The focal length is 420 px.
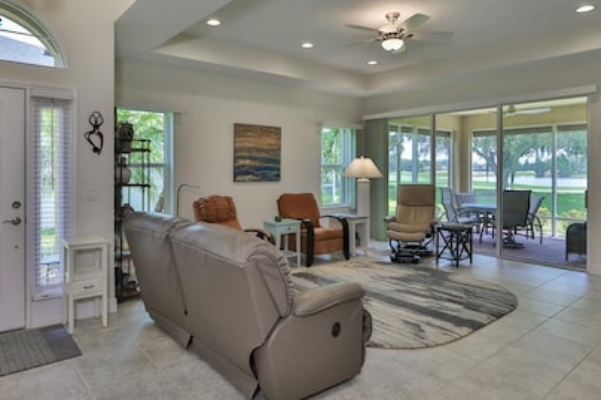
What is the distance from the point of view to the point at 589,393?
8.90 feet

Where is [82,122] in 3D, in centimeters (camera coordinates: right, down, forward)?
(-202, -72, 379)

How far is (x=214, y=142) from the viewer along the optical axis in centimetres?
599

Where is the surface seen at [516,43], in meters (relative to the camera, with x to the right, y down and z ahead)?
(2.80, -2.04, 5.42)

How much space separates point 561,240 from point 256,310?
7480mm

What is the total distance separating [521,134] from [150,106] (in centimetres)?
574

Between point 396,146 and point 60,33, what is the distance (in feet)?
19.3

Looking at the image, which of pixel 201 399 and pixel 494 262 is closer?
pixel 201 399

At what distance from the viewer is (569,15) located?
4531 mm

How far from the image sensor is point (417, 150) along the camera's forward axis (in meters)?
7.84

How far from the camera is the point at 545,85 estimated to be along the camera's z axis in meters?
5.78

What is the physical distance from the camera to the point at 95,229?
397 centimetres

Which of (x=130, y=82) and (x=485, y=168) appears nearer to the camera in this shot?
(x=130, y=82)

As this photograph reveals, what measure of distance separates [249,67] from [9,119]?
3.09 m

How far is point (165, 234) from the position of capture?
9.65ft

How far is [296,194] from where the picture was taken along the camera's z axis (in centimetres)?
680

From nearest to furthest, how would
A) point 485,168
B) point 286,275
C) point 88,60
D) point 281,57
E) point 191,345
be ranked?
point 286,275 < point 191,345 < point 88,60 < point 281,57 < point 485,168

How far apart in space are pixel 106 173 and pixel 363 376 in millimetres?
2902

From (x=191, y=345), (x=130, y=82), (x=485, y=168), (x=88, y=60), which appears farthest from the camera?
(x=485, y=168)

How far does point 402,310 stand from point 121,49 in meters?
4.21

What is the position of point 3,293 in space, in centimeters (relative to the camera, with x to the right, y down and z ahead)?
(-248, 77, 351)

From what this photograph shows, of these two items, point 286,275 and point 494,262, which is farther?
point 494,262

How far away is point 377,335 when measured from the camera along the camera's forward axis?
354 centimetres
